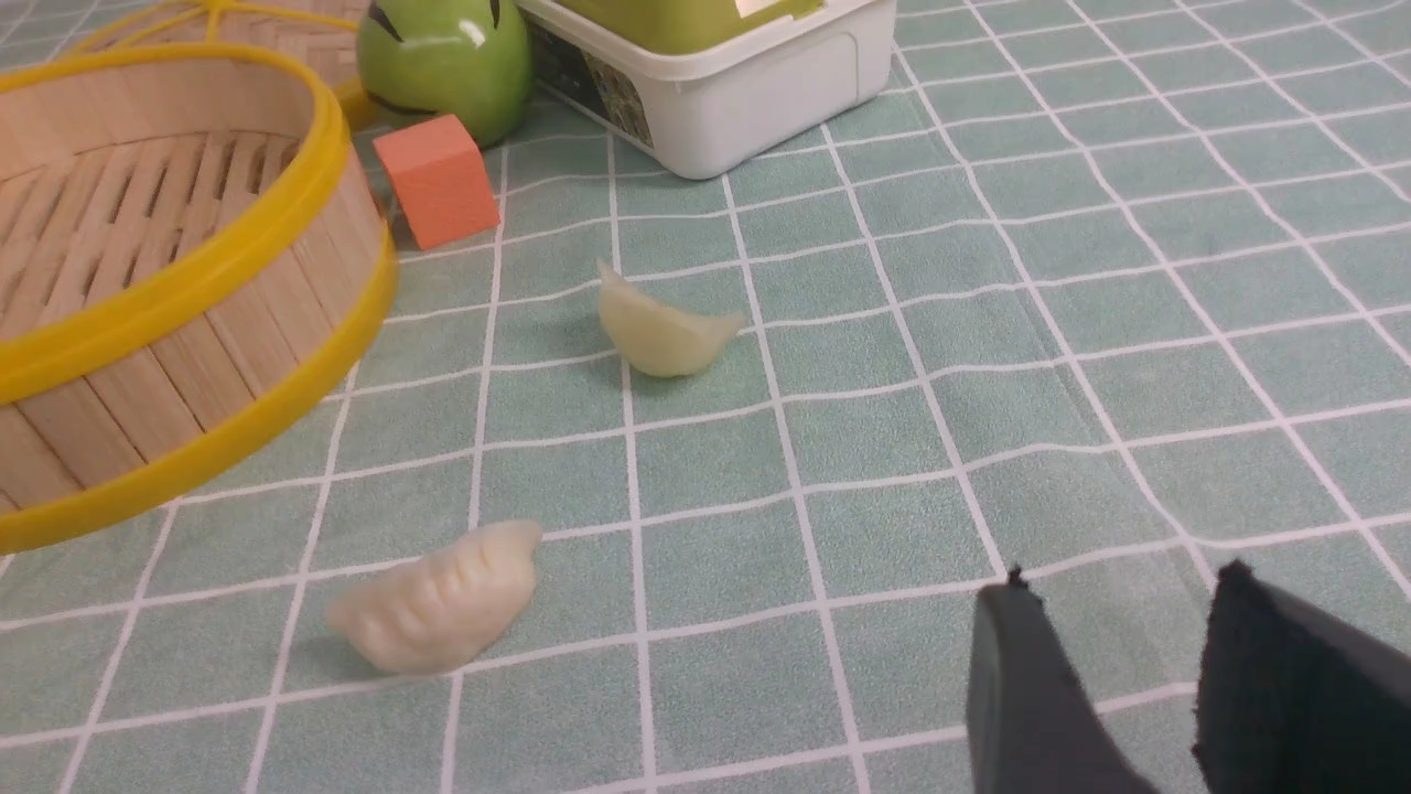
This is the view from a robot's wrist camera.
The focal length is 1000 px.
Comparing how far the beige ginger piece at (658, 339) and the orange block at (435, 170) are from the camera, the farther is the orange block.
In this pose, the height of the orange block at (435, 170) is 3.5 centimeters.
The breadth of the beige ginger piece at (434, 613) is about 2.9 centimeters.
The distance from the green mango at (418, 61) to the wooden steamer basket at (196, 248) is 11.7 centimeters.
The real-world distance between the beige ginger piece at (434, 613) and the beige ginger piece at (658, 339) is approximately 11.2 centimeters.
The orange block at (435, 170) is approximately 3.6 centimeters in width.
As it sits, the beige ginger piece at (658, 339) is 2.4 centimeters tall.
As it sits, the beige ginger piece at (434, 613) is 2.2 centimeters tall.
